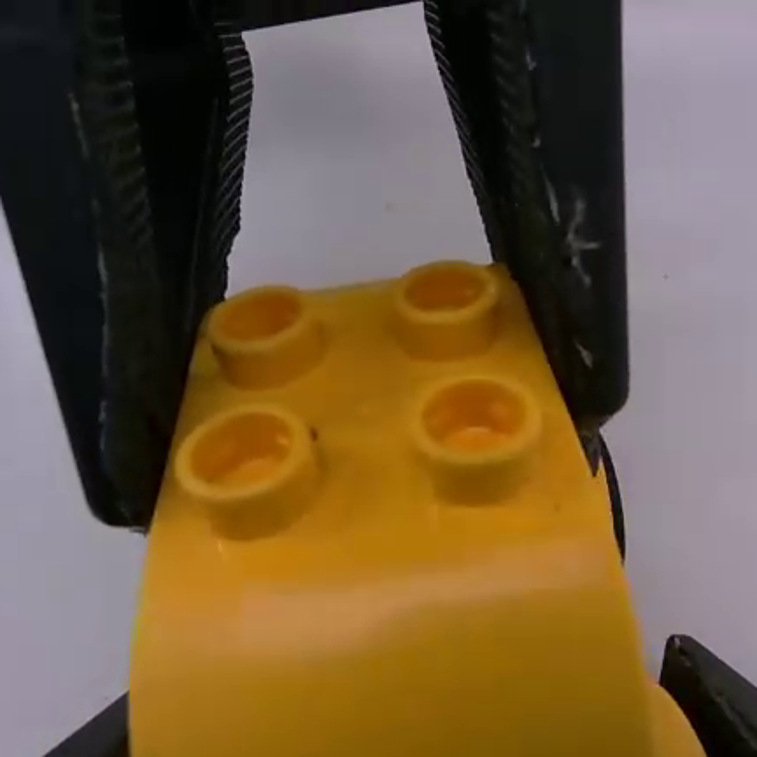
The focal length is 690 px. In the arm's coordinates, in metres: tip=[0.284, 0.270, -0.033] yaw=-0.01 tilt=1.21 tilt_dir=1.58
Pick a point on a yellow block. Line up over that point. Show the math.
Yellow block: pixel (384, 668)
Going straight down, the gripper lands at: (445, 680)
Error right in the picture ≈ -0.003 m
Error up in the picture ≈ -0.020 m
Picture right, in the arm's axes = (cos(yaw), sin(yaw)) = (cos(-0.01), sin(-0.01)) = (1.000, -0.010)
Picture up, in the arm's axes = (-sin(yaw), cos(yaw)) = (0.010, 1.000)
Move = error right · picture right + error up · picture up = -0.003 · (1.000, -0.010) + (-0.020) · (0.010, 1.000) = (-0.003, -0.020) m
Goal = tip + move = (0.284, 0.270) + (-0.003, -0.020) = (0.281, 0.250) m
Length of the move = √((-0.003)² + (-0.020)²) = 0.02022 m
Lined up already (within 0.02 m)? 0.02022 ≥ 0.02, so no
